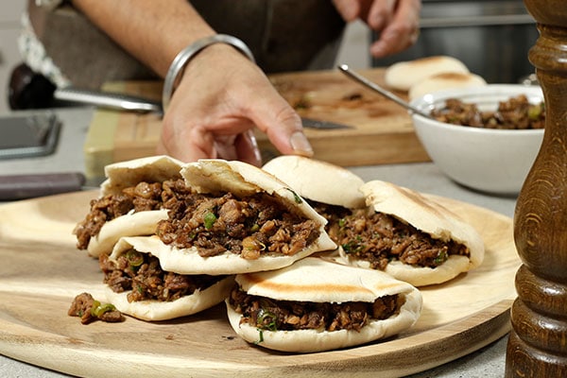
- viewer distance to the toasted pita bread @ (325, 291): 0.74 meters
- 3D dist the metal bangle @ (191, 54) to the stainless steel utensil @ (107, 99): 0.17 meters
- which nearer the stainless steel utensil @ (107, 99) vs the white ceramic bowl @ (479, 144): The white ceramic bowl
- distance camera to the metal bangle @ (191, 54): 1.03 meters
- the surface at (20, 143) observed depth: 1.16 meters
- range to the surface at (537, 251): 0.67 meters
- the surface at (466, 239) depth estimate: 0.83 meters
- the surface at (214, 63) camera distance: 1.00 meters
